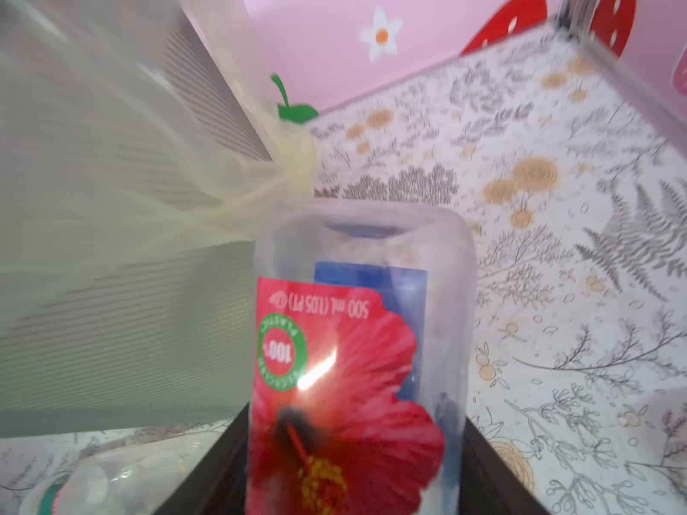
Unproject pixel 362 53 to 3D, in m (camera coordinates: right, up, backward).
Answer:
(0.030, 0.295, -0.444)

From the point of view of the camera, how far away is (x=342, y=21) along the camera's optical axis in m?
0.407

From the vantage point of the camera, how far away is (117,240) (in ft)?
0.332

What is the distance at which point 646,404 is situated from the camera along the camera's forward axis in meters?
0.205

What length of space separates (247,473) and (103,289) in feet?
0.267

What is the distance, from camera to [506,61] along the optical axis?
1.305ft

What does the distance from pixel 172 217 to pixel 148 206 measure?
0.011 metres

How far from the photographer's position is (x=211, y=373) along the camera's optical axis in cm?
19.1

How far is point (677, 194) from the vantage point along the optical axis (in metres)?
0.254

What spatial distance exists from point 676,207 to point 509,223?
134mm

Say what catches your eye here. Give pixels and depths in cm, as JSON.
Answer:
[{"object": "bin", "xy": [99, 321], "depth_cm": 11.5}, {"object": "red flower label", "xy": [335, 357], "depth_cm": 6.3}]

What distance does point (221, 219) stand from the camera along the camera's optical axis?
13.8cm

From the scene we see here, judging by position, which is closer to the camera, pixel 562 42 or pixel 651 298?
pixel 651 298

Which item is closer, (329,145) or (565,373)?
(565,373)

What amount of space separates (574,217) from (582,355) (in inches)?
4.88

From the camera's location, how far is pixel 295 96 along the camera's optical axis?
48.5cm

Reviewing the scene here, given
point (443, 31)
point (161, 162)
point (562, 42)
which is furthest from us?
point (443, 31)

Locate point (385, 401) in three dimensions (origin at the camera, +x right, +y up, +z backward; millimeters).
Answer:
(9, -29, -62)
